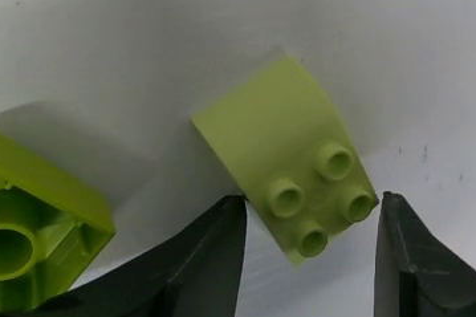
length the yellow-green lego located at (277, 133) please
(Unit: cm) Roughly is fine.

At full length, the yellow-green lego located at (277, 133) measures close to 5 cm.

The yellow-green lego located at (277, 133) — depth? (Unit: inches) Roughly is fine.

The range from the camera to the yellow-green lego located at (277, 133) is 5 in.

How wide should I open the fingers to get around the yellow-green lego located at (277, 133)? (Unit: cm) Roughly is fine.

Edge to edge, the yellow-green lego located at (277, 133) spans 3 cm.

